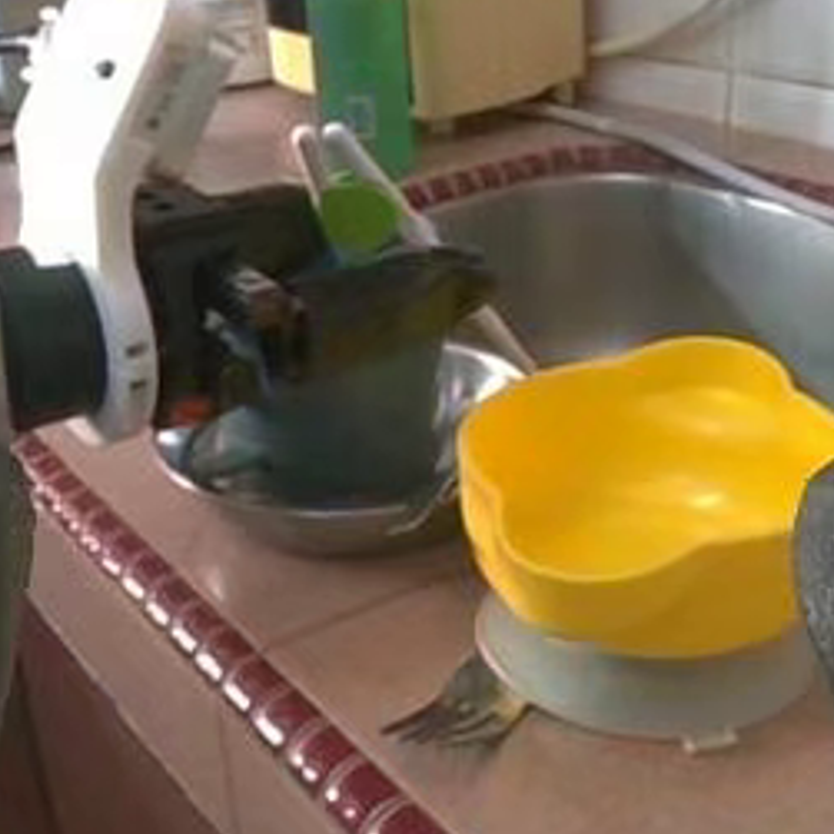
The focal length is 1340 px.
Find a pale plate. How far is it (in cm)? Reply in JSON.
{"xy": [636, 676], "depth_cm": 34.6}
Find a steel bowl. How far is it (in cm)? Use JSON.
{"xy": [337, 490], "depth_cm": 43.7}
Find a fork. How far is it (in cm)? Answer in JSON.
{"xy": [456, 702], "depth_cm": 37.6}
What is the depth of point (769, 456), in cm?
40.0
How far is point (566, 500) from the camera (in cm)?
40.8
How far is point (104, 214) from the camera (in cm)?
32.6
